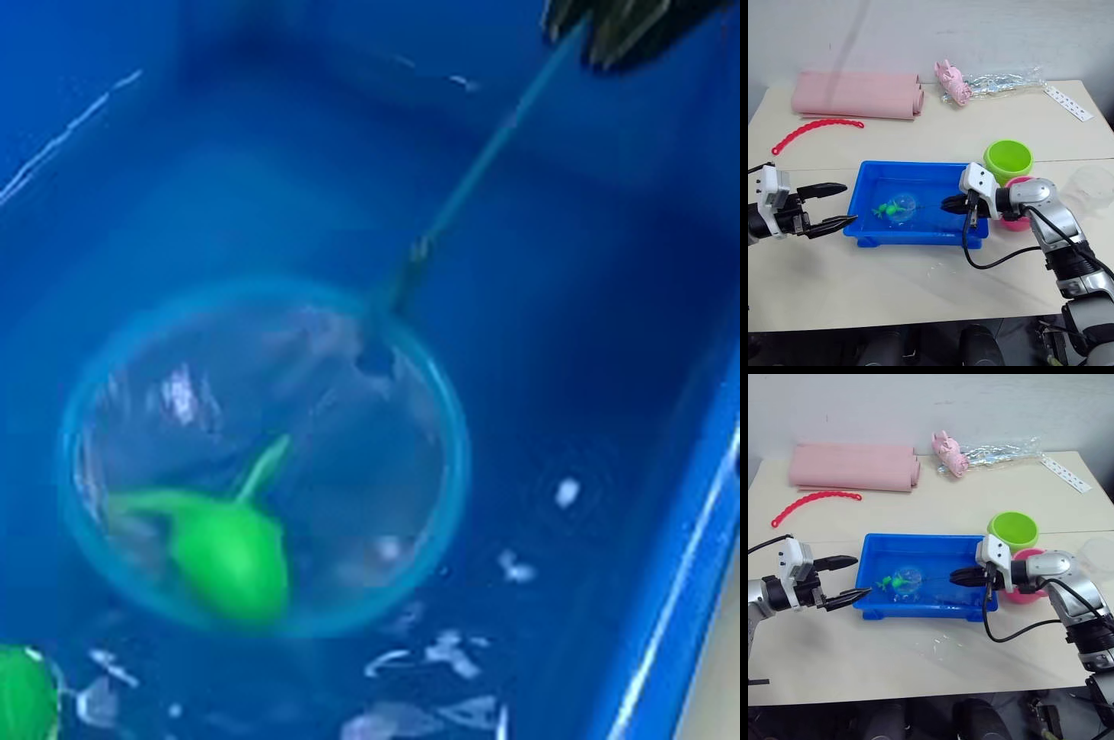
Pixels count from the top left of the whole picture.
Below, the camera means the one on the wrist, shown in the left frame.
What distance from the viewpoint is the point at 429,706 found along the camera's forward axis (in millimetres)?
215

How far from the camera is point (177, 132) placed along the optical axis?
0.333 meters

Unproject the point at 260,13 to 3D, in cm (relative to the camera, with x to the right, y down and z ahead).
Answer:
(-3.3, -10.3, 36.2)

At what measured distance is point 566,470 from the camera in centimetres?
25.8

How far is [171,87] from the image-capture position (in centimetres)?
34.7

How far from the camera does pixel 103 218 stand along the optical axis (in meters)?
0.302

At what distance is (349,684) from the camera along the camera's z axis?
215mm

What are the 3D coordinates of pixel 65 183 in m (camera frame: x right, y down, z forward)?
(-0.077, -0.047, 0.309)

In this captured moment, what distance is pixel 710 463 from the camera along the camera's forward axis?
19.1 centimetres

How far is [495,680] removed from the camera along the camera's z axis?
22.1 centimetres

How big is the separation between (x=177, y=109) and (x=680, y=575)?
216 millimetres

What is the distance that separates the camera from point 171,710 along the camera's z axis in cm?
20.8

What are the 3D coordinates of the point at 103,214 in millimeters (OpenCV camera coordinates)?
(-66, -38, 303)
